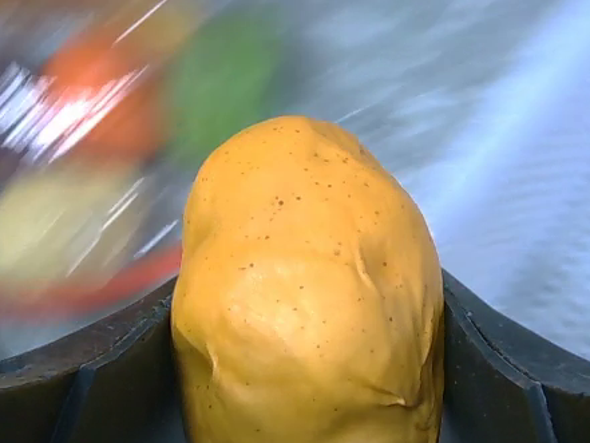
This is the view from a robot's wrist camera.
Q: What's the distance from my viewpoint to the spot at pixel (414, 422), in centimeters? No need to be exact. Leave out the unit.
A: 10
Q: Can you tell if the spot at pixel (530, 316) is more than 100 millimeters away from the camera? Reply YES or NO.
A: YES.
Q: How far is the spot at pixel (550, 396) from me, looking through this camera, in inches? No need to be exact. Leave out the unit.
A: 2
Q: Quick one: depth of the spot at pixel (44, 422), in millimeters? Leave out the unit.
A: 66
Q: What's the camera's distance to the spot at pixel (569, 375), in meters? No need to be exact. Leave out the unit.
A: 0.07
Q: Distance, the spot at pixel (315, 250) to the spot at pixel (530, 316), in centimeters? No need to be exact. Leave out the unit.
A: 21
